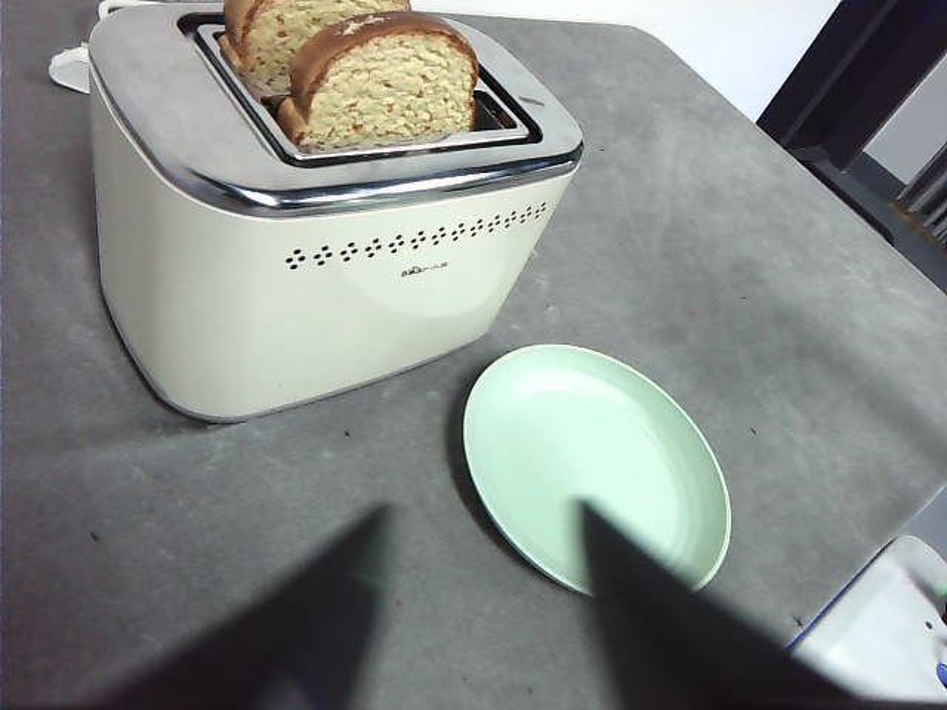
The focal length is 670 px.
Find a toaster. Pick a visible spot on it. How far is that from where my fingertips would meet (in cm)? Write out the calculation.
Where the fingertips would meet: at (489, 517), depth ≈ 12.3 cm
Toaster: at (277, 274), depth ≈ 30.6 cm
Ahead = object depth - fingertip depth = 30.6 - 12.3 = 18.3 cm
Right of the fingertips ≈ -9.5 cm
Down from the fingertips ≈ -6.7 cm
Distance = √(ahead² + right² + down²) = √(18.3² + (-9.5)² + (-6.7)²) = 21.7 cm
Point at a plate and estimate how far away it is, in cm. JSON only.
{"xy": [567, 425], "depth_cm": 49.9}
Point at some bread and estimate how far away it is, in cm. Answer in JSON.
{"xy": [386, 77], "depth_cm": 32.0}
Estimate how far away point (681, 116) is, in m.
0.972
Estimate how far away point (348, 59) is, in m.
0.302
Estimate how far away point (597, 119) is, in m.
0.868
